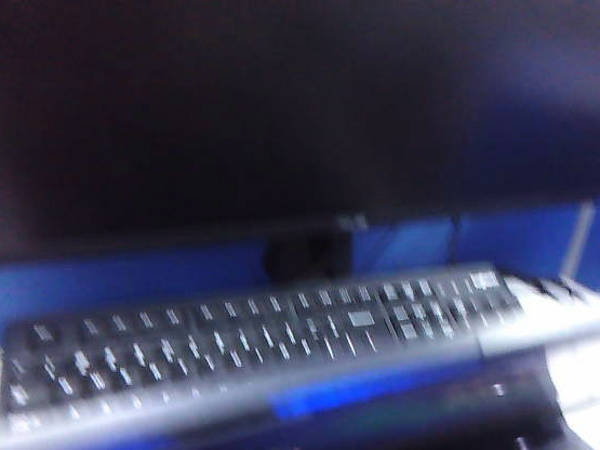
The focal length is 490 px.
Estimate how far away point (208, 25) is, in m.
0.286
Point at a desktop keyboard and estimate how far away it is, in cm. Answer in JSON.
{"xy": [67, 361], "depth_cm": 34.7}
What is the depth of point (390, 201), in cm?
40.1
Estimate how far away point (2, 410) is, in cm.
31.8
